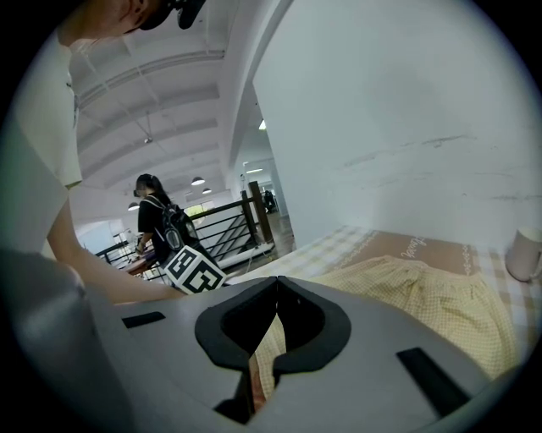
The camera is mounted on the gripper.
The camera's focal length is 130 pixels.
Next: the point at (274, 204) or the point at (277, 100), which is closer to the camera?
The point at (277, 100).
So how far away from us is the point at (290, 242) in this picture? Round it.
Around 9 feet.
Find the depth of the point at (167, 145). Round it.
Around 10 feet.
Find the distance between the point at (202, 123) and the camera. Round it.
Around 10 feet.
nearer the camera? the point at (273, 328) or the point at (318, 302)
The point at (318, 302).
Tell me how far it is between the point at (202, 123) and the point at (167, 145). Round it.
Around 5 feet.
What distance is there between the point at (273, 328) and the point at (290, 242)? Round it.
Around 8 feet.
